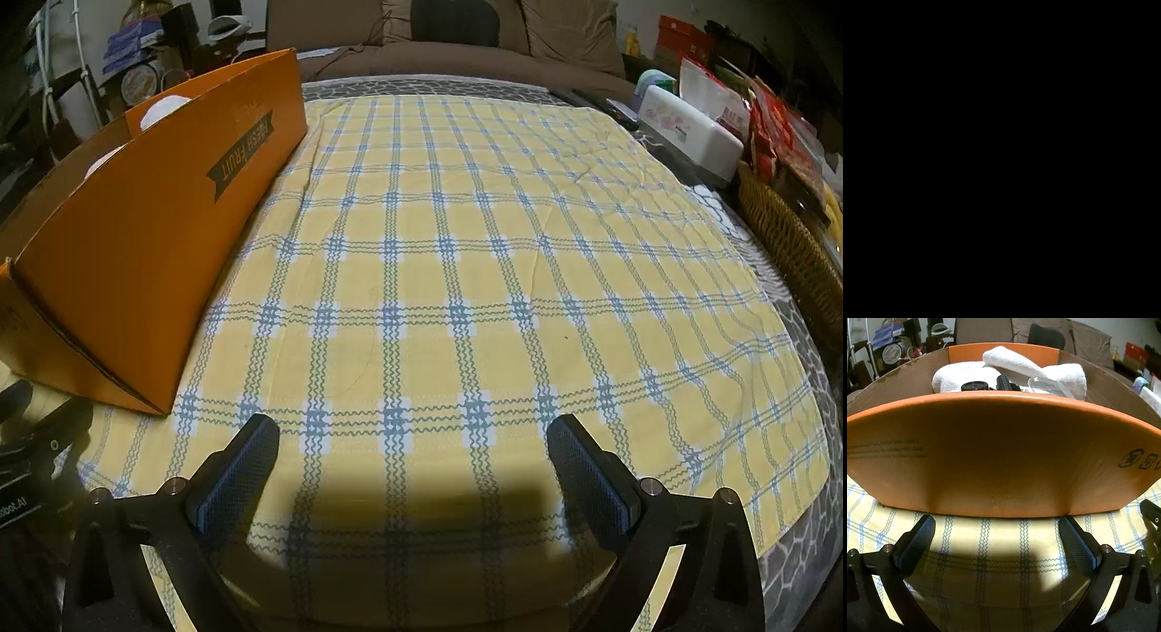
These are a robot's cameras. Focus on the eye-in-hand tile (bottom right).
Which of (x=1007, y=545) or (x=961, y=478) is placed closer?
(x=961, y=478)

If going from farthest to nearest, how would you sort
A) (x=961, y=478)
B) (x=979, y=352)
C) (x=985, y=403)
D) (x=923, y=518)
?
(x=979, y=352) > (x=923, y=518) > (x=961, y=478) > (x=985, y=403)

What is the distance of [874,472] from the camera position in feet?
0.21

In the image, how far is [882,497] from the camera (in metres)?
0.09

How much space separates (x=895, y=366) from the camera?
82.1 cm

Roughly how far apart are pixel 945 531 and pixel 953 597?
2.03 inches

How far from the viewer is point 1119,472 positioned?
63 millimetres

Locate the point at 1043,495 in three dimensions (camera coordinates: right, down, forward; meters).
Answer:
(0.022, 0.011, 0.080)

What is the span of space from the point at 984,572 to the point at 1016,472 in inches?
2.89

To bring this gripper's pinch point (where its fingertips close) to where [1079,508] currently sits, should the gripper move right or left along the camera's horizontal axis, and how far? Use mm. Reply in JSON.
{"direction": "right", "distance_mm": 61}

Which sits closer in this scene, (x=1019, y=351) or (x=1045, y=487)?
(x=1045, y=487)

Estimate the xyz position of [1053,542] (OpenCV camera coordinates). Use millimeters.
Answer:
(37, 50, 99)

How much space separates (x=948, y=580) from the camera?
0.08 metres

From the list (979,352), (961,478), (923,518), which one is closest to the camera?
(961,478)

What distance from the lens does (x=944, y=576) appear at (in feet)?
0.27

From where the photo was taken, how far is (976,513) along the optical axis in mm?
101

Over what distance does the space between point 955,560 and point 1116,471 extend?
0.377 ft

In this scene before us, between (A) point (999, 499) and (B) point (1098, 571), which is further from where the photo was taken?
(A) point (999, 499)

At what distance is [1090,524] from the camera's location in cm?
10.5

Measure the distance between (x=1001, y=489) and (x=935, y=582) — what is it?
0.08 meters

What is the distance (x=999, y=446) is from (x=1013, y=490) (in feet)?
0.10

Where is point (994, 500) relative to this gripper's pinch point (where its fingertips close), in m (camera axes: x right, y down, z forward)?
(0.001, -0.019, -0.045)

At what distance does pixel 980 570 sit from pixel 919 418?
0.315 ft

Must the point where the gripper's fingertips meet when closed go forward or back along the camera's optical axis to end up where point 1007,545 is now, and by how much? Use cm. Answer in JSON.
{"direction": "back", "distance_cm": 3.3}

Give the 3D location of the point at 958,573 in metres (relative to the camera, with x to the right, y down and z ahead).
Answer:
(-0.030, 0.069, 0.083)

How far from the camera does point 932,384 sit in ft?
0.57

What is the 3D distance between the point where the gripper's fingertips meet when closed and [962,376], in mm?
182
